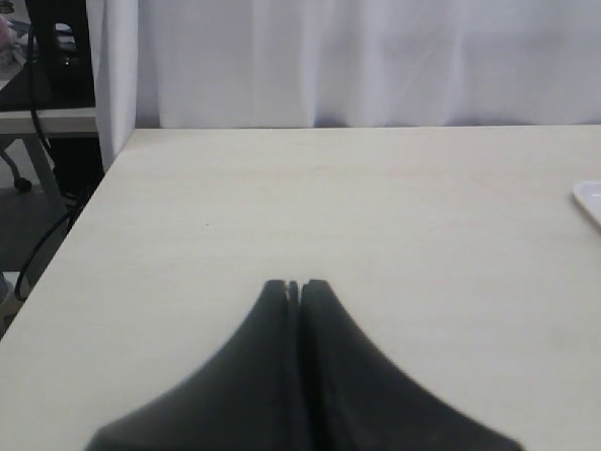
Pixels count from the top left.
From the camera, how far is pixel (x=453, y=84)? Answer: 64.3 cm
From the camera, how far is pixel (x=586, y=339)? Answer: 36.7 cm
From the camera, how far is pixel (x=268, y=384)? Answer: 7.2 cm
